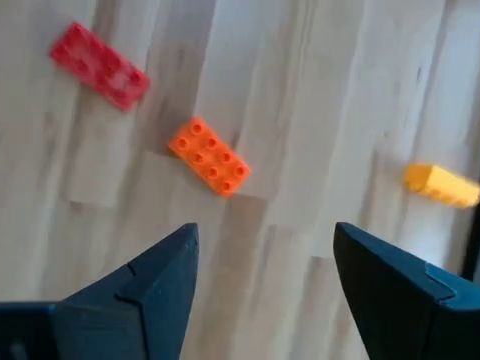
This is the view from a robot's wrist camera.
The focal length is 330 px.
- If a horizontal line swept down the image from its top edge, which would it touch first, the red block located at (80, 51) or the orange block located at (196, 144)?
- The red block
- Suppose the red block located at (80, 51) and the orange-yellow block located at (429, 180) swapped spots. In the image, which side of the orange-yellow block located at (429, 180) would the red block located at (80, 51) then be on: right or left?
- Right
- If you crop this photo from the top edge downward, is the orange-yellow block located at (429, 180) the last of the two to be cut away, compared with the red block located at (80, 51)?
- Yes
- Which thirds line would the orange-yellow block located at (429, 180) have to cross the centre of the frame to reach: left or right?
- Left
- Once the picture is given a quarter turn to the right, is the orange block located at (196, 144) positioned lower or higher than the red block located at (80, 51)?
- Lower
